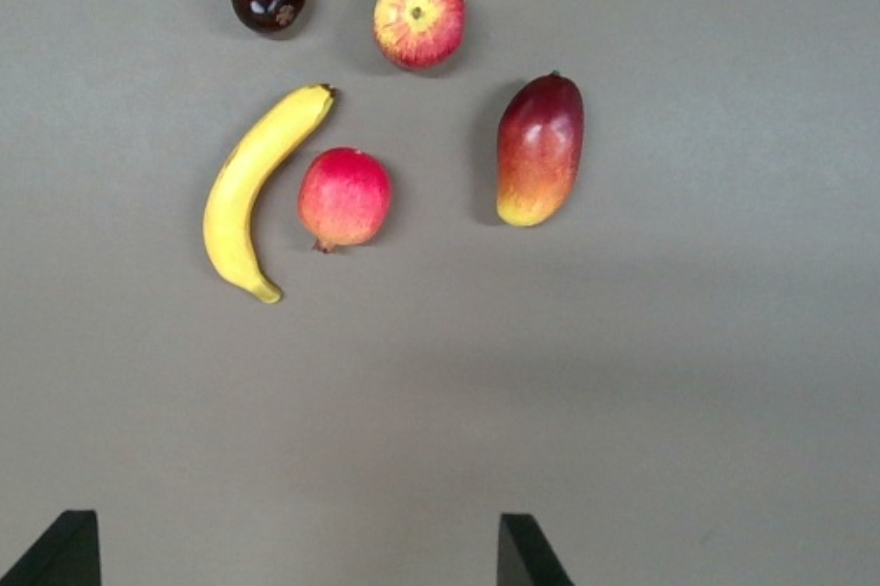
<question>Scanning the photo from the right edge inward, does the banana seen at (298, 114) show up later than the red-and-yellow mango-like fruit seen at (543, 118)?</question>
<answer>yes</answer>
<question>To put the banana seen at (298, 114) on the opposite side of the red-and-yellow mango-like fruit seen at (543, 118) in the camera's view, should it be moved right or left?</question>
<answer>right</answer>
